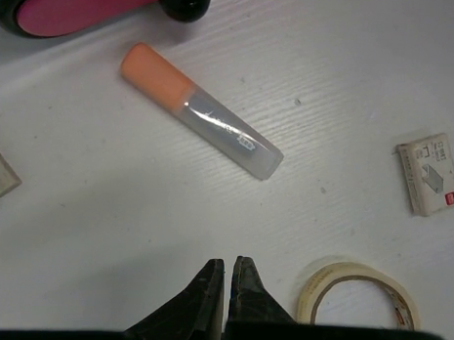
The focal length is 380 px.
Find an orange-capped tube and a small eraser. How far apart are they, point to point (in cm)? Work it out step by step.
Orange-capped tube: at (151, 73), depth ≈ 23.2 cm
Small eraser: at (427, 156), depth ≈ 26.3 cm
Gap in the image plane ≈ 18.9 cm
Depth gap = 26.3 − 23.2 = 3.1 cm
Straight-line distance = √(gap in the image plane² + depth gap²) = √(18.9² + 3.1²) = 19.2 cm
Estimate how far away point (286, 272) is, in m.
0.275
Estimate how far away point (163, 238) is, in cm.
26.0
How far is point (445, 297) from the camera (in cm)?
29.6
